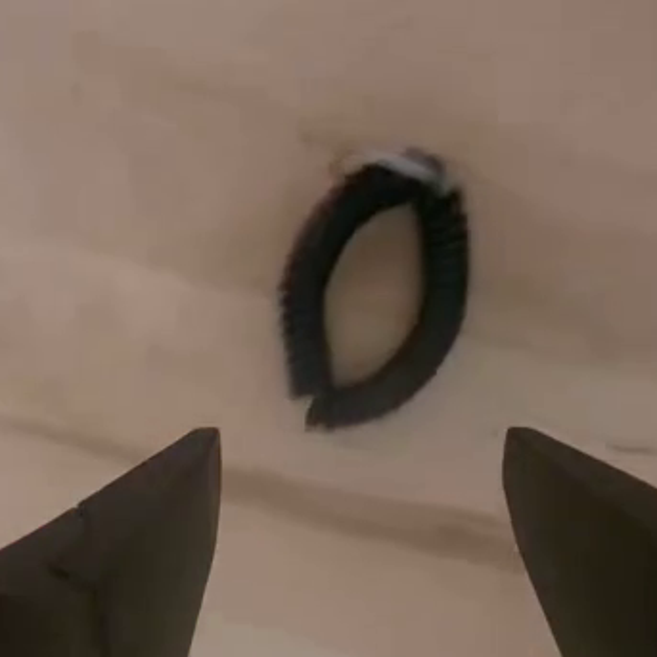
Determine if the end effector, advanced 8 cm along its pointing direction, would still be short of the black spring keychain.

No.

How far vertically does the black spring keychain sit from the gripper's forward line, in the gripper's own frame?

Up by 1.4 cm.

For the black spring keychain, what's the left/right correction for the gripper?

Right by 0.6 cm.

